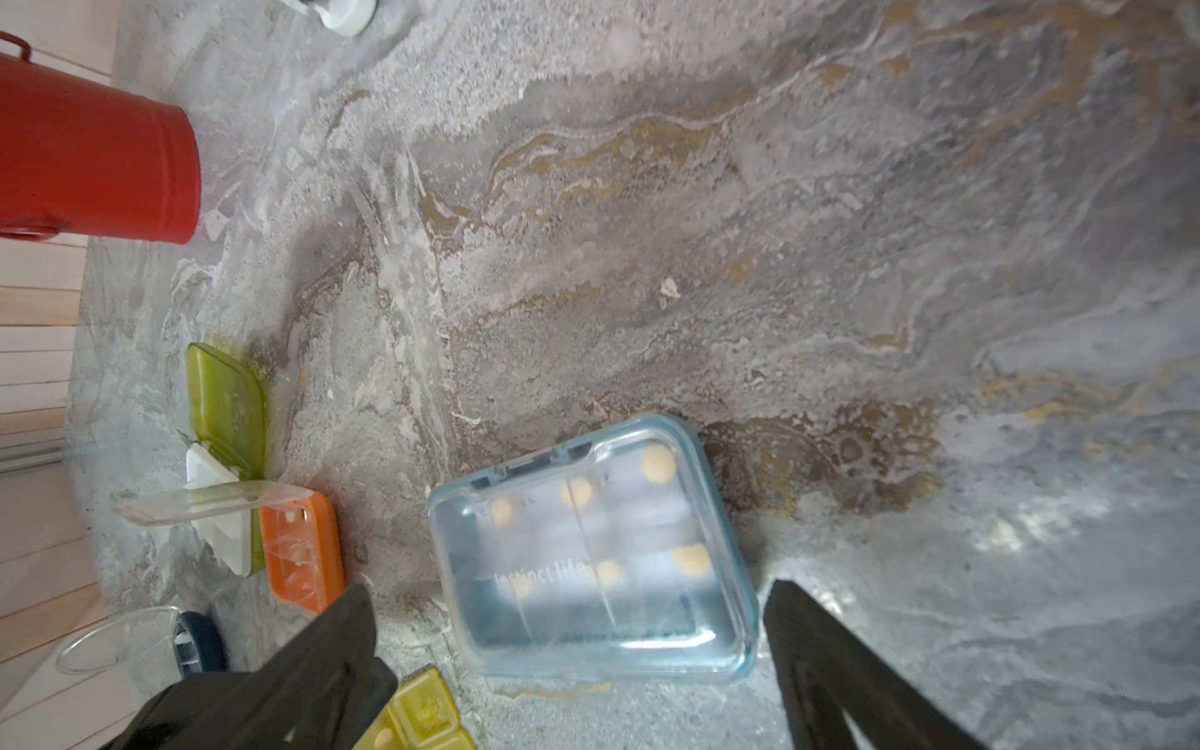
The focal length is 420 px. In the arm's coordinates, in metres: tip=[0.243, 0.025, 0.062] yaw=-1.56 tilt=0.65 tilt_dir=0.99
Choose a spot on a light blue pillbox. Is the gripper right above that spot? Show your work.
Light blue pillbox: pixel (590, 559)
Where the gripper would land: (655, 524)
Error right in the picture ≈ -0.022 m
Error up in the picture ≈ -0.017 m
Picture right, in the arm's axes = (cos(yaw), sin(yaw)) = (cos(-1.56), sin(-1.56)) = (0.011, -1.000)
Picture up, in the arm's axes = (-sin(yaw), cos(yaw)) = (1.000, 0.011)
Move = error right × picture right + error up × picture up = -0.022 × (0.011, -1.000) + (-0.017) × (1.000, 0.011) = (-0.017, 0.022) m
Goal = tip + move = (0.243, 0.025) + (-0.017, 0.022) = (0.226, 0.047) m
Length of the move = √((-0.017)² + 0.022²) = 0.028 m
Lined up (within 0.02 m)? 0.028 ≥ 0.02, so no
